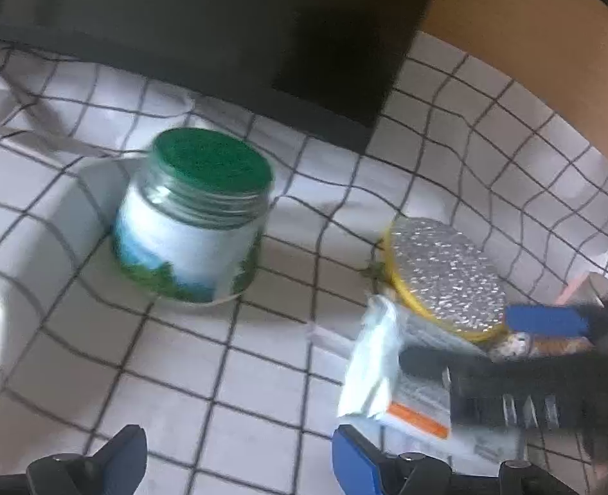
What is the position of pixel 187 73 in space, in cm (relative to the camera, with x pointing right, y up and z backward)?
(-7.1, 11.4, -29.0)

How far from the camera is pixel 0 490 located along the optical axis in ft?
0.232

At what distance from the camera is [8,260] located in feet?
0.625

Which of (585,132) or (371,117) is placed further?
(585,132)

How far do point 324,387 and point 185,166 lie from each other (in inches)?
5.48

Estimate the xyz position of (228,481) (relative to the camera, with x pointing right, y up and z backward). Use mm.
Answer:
(-32, -102, -190)

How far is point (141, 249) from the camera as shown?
0.755ft

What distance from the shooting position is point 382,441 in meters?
0.244

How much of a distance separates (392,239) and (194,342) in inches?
6.36

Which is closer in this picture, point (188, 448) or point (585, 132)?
point (188, 448)

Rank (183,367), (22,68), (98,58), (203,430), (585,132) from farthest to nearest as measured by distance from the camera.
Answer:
(585,132)
(22,68)
(98,58)
(183,367)
(203,430)

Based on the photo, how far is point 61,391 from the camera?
18.8cm

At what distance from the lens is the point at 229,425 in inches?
8.45

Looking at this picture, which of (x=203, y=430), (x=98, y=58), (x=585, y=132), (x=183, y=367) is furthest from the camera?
(x=585, y=132)

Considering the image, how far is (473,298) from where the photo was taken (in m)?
0.333

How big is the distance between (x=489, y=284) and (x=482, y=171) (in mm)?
127

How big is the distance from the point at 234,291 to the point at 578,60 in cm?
39.6

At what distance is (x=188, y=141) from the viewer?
24.4cm

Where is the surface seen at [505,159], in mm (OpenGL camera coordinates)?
(193, 88, -426)

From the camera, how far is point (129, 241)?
0.233 m

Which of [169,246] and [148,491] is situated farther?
[169,246]

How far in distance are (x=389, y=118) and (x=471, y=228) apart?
0.118 m

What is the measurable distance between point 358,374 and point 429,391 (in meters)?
0.043
